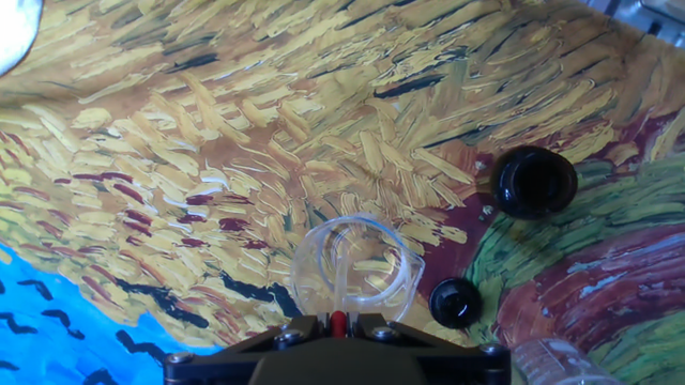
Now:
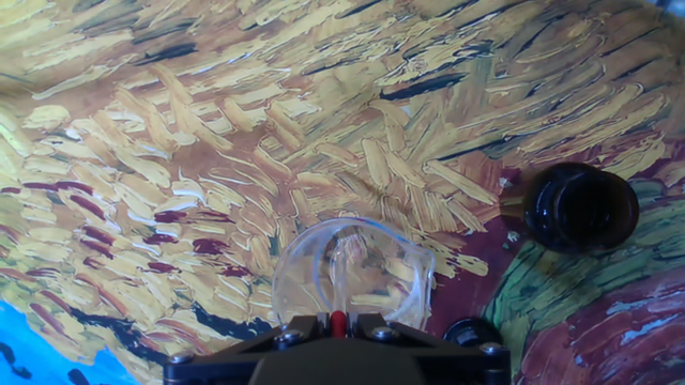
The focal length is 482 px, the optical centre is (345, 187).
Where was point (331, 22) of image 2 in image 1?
[331, 34]
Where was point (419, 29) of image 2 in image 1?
[405, 37]
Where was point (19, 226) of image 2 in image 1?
[70, 211]
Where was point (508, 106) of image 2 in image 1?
[482, 101]
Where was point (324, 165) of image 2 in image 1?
[328, 154]
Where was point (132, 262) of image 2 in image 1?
[168, 239]
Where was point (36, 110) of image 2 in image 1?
[82, 113]
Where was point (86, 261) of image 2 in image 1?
[128, 239]
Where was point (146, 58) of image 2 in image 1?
[175, 67]
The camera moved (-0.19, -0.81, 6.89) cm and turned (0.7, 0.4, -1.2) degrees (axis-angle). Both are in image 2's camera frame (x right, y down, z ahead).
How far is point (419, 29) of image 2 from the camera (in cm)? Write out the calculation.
Match in image 1: (405, 37)
Lens distortion: small
With the camera's turn undone = (405, 37) rotated by (-0.7, -0.4, 1.2) degrees = (404, 45)
Shift in y = 45 - 29 = 16 px
Pixels from centre = 45 - 187 = -142 px
Depth = (focal length * move down - pixels from centre * move ahead) / shift = (482 * (-0.81) - (-142) * 6.89) / 16 = (-390.42 - (-978.38)) / 16 = 587.96 / 16 = 36.7 cm
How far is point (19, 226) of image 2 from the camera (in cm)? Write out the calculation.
Match in image 1: (70, 211)
Lens distortion: small
With the camera's turn undone = (70, 211) rotated by (-0.7, -0.4, 1.2) degrees = (65, 211)
Shift in x = 65 - 19 = 46 px
Pixels from centre = 65 - 345 = -280 px
Depth = (focal length * move right - pixels from centre * move ahead) / shift = (482 * (-0.19) - (-280) * 6.89) / 46 = (-91.58 - (-1929.2)) / 46 = 1837.62 / 46 = 39.9 cm
